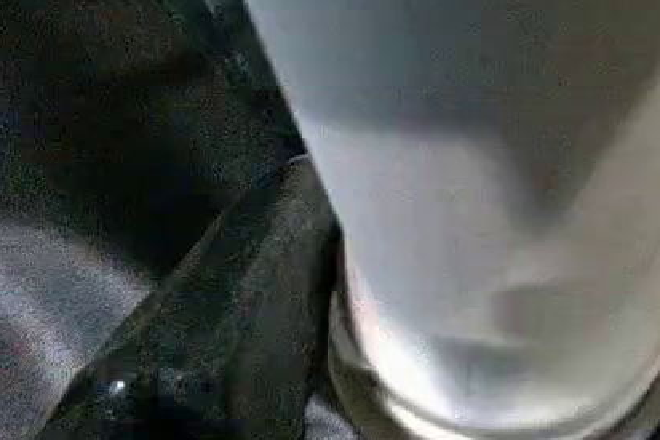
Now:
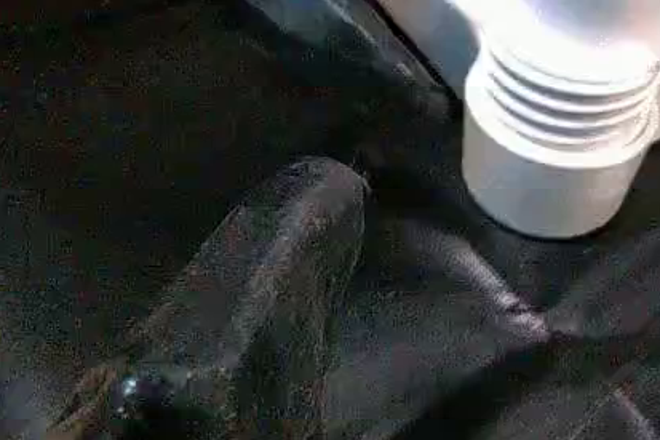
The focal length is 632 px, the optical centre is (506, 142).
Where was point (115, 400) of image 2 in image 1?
on the gripper
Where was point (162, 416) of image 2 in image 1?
on the gripper
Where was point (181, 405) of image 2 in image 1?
on the gripper
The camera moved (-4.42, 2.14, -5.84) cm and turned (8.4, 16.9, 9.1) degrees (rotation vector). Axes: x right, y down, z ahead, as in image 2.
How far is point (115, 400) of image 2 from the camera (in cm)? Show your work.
In image 1: it moves with the camera, so can't triangulate
Depth ≈ 5.7 cm
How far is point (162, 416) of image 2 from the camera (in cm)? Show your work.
In image 1: it moves with the camera, so can't triangulate
Depth ≈ 5.8 cm
